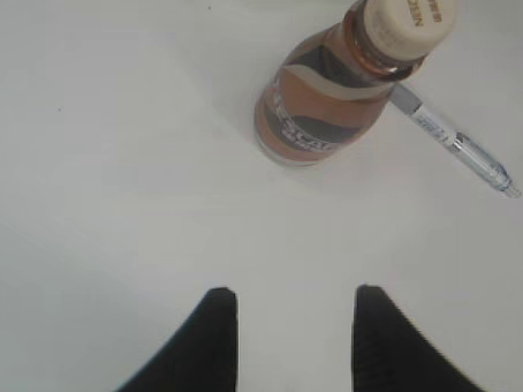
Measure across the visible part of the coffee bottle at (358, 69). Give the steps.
Real span ~ 4.3 cm
Edge pixels: (321, 32), (388, 99)
Span in the image = sqrt((388 - 321)**2 + (99 - 32)**2) = 95 px
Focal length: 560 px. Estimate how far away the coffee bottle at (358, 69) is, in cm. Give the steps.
Depth = focal length * real span / span in the image = 560 * 4.3 / 95 = 25.3 cm
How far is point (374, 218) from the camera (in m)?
0.37
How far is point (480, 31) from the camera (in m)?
0.42
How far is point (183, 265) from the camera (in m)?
0.33
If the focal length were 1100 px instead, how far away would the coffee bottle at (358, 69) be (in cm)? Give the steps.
Depth = focal length * real span / span in the image = 1100 * 4.3 / 95 = 49.8 cm
